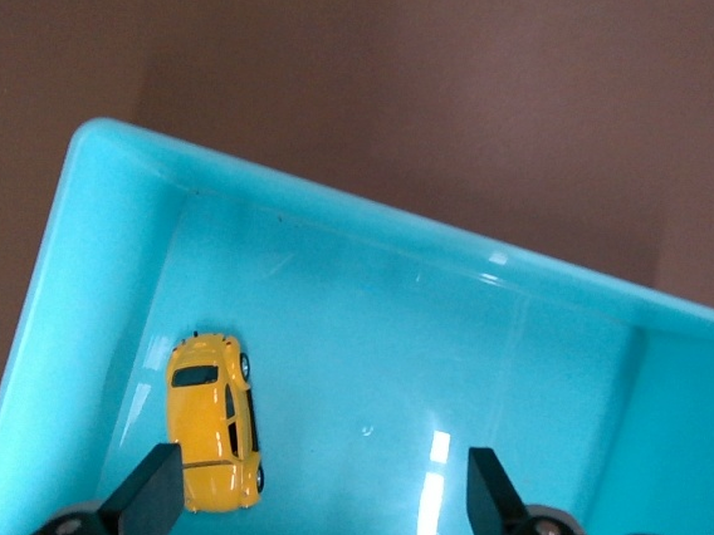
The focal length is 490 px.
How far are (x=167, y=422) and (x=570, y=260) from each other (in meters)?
0.257

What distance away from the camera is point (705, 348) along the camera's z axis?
0.246 meters

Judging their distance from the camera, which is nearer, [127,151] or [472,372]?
[127,151]

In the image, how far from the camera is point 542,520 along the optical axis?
0.103 meters

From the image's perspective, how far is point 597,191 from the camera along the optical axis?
29.2 centimetres

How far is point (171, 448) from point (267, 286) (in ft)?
0.539

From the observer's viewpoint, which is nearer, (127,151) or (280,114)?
(127,151)

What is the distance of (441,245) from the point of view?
0.795 ft

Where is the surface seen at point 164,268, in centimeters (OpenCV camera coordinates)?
(-12.0, 0.1, 30.4)

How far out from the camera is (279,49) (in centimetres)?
30.2

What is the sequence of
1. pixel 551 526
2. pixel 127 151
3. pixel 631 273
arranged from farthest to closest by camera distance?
pixel 631 273 → pixel 127 151 → pixel 551 526

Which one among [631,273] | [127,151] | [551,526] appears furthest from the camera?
[631,273]

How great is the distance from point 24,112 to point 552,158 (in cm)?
33.1

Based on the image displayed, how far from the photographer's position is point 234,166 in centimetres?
21.4

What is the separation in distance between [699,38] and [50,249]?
366 millimetres

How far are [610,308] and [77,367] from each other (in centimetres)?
28.4

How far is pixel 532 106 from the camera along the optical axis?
11.60 inches

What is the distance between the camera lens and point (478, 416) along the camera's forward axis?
29.4 centimetres

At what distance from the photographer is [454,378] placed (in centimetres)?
29.5

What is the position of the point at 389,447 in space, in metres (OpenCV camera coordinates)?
(0.020, 0.112, 0.297)

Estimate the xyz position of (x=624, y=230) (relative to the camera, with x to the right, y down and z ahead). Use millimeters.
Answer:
(161, -22, 291)

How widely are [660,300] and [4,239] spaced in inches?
14.63

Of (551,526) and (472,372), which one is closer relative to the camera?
(551,526)
